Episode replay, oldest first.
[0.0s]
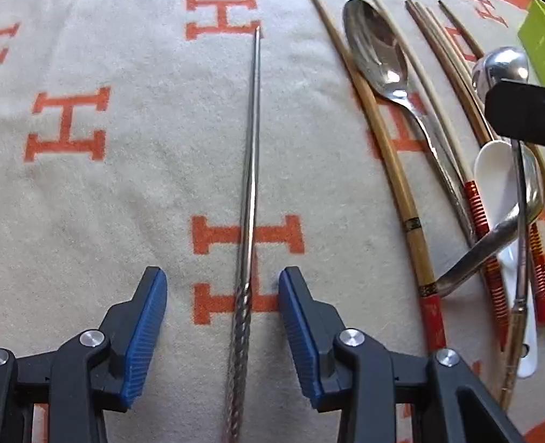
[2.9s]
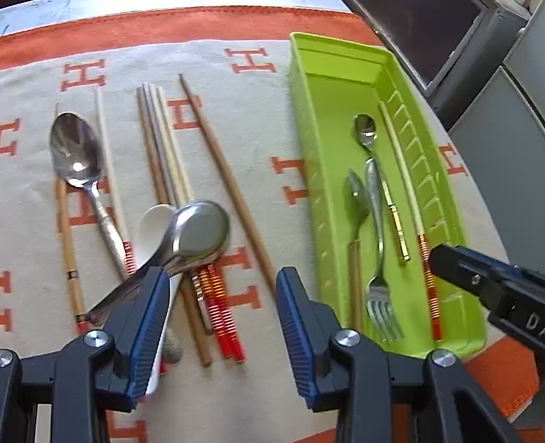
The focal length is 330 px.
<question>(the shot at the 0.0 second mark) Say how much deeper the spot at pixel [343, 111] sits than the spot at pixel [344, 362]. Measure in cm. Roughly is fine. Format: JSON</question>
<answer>{"result_cm": 8}</answer>
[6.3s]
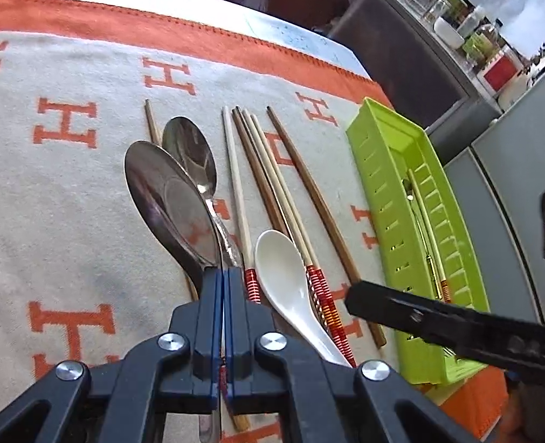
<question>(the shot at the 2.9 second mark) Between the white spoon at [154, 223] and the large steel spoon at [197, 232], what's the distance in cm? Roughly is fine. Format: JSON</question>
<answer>{"result_cm": 3}</answer>
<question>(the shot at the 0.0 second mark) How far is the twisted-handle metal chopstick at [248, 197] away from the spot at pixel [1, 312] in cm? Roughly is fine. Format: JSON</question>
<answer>{"result_cm": 13}</answer>
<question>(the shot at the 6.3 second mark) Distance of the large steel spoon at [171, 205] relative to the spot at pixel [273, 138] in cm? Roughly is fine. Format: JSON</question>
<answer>{"result_cm": 19}</answer>
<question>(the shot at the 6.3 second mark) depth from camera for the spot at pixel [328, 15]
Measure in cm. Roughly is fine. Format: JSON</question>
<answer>{"result_cm": 105}</answer>
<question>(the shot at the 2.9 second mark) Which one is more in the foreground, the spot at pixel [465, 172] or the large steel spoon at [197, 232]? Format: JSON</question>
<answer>{"result": "large steel spoon at [197, 232]"}</answer>
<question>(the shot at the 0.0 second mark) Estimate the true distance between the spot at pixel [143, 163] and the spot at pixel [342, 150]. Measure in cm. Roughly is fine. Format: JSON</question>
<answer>{"result_cm": 9}</answer>
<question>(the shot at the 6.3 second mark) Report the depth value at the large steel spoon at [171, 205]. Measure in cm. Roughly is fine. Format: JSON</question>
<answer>{"result_cm": 13}</answer>
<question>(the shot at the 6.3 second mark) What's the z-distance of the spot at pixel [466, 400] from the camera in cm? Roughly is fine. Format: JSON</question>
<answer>{"result_cm": 27}</answer>
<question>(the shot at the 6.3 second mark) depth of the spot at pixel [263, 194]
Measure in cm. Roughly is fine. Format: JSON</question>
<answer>{"result_cm": 25}</answer>
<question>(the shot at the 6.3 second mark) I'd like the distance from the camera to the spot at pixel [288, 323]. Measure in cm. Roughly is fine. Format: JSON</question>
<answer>{"result_cm": 19}</answer>
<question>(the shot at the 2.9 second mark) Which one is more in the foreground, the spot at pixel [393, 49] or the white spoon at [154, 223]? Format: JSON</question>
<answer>{"result": "white spoon at [154, 223]"}</answer>
